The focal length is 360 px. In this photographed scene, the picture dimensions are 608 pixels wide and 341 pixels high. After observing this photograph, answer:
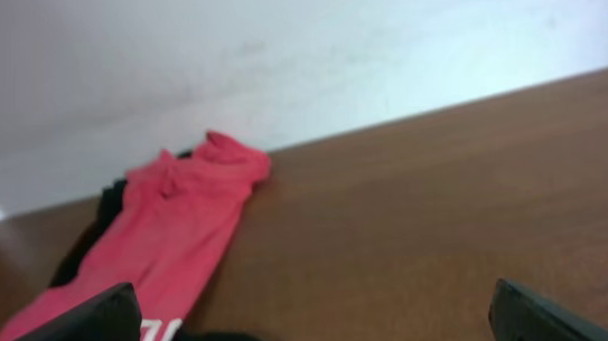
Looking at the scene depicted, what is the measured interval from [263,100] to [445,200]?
310 millimetres

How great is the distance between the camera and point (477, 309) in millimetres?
292

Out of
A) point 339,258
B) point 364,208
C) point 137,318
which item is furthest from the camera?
point 364,208

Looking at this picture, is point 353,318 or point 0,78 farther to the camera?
point 0,78

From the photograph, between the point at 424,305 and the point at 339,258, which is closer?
the point at 424,305

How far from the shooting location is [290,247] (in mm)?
405

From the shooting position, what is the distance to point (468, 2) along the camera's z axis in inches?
20.30

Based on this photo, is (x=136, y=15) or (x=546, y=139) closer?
(x=546, y=139)

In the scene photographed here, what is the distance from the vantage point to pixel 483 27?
1.756 feet

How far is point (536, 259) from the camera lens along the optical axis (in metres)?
0.32

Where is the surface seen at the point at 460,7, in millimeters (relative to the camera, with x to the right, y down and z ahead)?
(228, -238, 518)

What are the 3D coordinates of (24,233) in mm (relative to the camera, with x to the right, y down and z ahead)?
(-438, 98, 580)

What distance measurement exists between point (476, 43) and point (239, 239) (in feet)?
1.50

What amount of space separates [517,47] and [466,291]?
435mm

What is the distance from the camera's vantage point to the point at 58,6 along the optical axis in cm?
47.9

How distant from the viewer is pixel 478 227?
1.189 feet

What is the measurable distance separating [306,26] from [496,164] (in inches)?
12.46

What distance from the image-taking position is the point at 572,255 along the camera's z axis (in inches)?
12.19

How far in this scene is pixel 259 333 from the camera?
1.060ft

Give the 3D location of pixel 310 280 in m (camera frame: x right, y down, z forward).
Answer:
(0.007, 0.109, 0.360)

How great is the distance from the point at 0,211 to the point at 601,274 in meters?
0.84

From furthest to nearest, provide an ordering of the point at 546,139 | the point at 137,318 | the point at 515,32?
the point at 515,32, the point at 546,139, the point at 137,318

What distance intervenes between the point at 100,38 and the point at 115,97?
0.09 meters
